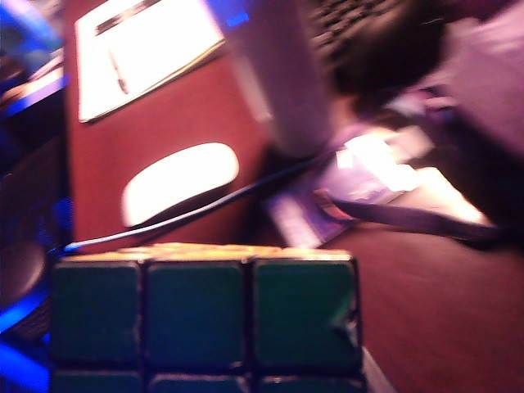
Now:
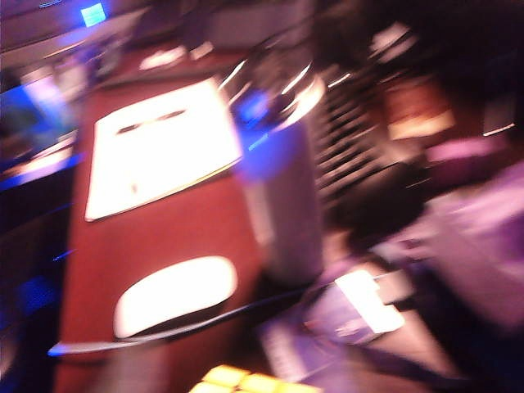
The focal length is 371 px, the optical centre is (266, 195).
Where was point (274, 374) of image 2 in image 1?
[286, 243]
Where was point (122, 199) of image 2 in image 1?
[113, 96]
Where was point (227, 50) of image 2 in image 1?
out of view
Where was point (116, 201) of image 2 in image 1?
[108, 99]
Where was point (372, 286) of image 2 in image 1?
[386, 149]
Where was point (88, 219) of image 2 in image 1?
[82, 120]
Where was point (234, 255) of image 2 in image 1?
[234, 137]
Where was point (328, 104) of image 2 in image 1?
out of view
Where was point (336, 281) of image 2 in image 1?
[347, 144]
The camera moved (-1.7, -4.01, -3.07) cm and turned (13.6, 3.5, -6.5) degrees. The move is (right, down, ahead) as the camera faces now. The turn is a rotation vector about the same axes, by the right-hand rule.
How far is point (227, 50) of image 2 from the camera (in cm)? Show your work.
In image 1: out of view, so can't triangulate
Depth ≈ 84.9 cm
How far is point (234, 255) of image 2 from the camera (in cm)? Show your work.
In image 1: (234, 137)
Lens distortion: small
With the camera's turn undone = (234, 137) rotated by (-13.6, -3.5, 6.5) degrees = (213, 221)
Disparity in y = 221 - 255 = -34 px
Pixels from centre = 221 - 195 = 26 px
Depth = (focal length × move down - pixels from centre × move ahead) / disparity = (371 × (-4.01) - 26 × (-3.07)) / (-34) = (-1487.71 - (-79.82)) / (-34) = -1407.89 / (-34) = 41.4 cm
